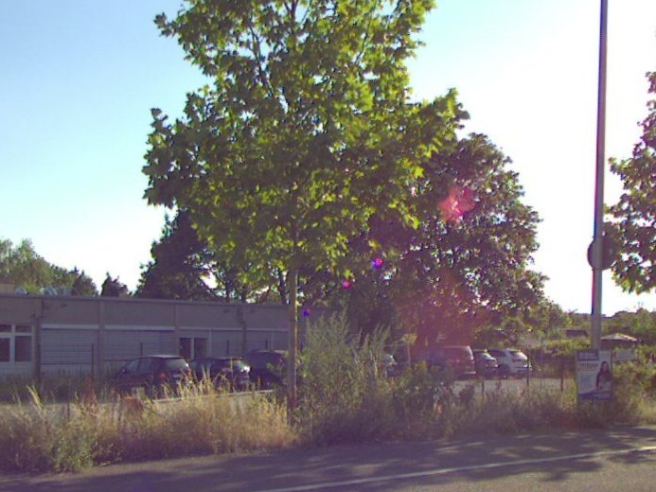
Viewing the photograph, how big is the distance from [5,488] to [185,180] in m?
5.59

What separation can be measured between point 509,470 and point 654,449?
3411mm

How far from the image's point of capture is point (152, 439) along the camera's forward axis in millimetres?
10167

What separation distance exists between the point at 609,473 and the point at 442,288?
46.3 meters

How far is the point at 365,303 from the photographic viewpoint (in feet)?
183

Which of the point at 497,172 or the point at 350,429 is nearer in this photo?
the point at 350,429

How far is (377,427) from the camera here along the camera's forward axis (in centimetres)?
1286

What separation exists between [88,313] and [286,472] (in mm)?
37240

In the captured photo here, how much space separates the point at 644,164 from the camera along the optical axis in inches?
869

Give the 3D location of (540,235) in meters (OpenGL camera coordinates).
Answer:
(13.07, 0.49, -61.23)

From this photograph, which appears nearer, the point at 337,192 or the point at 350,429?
the point at 350,429

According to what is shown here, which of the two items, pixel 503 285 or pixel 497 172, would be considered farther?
pixel 497 172

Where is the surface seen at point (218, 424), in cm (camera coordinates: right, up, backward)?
(-130, -203, -1095)

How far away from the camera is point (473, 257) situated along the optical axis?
5560 centimetres

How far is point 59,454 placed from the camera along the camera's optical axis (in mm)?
8915

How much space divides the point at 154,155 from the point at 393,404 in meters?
5.15

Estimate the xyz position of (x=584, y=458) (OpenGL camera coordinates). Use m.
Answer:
(3.08, -2.49, -11.60)

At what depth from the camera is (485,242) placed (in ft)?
186

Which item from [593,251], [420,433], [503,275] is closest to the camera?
[420,433]

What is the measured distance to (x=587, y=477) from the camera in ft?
33.1

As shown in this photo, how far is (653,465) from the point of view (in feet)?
37.2

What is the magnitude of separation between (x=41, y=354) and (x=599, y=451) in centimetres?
3488

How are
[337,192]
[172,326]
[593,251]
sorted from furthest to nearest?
[172,326]
[593,251]
[337,192]
